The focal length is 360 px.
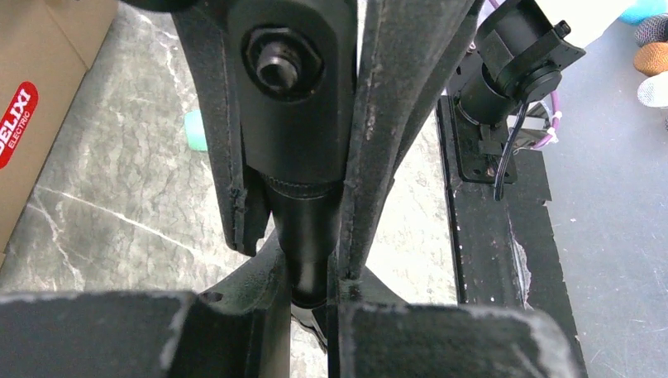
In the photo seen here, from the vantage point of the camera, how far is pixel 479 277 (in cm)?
36.9

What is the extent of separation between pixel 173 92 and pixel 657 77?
627mm

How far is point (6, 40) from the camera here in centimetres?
26.2

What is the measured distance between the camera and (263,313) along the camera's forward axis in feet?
0.21

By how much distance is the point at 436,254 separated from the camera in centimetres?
37.2

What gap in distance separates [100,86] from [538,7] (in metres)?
0.44

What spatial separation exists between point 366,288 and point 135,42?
44.9 centimetres

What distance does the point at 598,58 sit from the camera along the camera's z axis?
525 millimetres

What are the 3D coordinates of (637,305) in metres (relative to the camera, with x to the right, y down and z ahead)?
(0.328, 0.126, 0.384)

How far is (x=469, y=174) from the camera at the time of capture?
1.332 feet

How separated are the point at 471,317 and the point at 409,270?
1.119ft

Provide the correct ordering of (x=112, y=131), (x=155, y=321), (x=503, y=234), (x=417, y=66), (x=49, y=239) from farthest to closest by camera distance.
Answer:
(x=503, y=234) → (x=112, y=131) → (x=49, y=239) → (x=417, y=66) → (x=155, y=321)

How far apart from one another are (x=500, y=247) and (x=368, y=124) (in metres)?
0.37

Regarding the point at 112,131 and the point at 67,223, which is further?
the point at 112,131

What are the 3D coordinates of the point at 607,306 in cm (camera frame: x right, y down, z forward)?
(29.0, 12.5, 37.8)

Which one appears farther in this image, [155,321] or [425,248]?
[425,248]

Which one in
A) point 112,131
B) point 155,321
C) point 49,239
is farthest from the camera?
point 112,131

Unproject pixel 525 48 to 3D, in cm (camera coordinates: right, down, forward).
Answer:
(17.1, -12.6, 31.9)

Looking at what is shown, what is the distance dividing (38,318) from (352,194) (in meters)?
0.05

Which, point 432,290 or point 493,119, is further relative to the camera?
point 493,119

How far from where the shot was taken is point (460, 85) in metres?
0.45

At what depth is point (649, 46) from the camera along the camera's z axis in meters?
0.51

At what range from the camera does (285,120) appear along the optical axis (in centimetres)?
6.5
